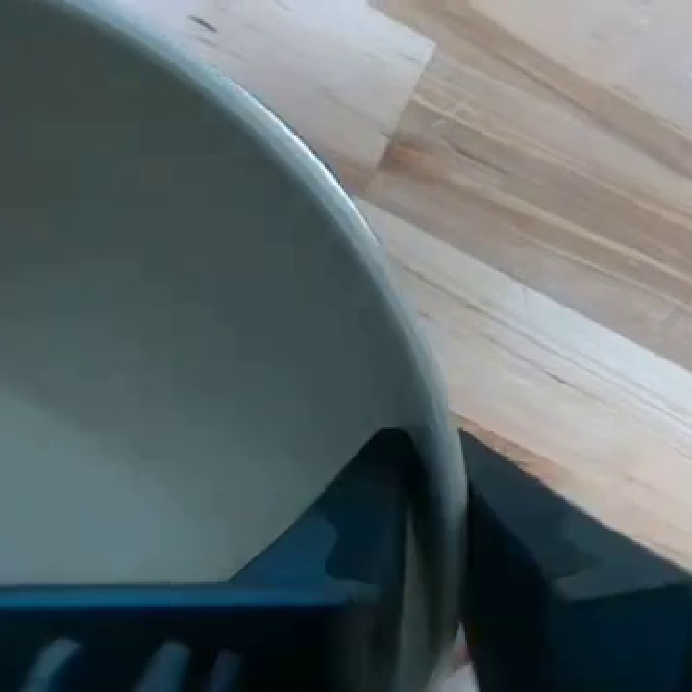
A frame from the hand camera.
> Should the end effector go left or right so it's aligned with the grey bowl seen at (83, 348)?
left
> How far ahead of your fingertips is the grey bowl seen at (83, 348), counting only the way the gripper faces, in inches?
1.1
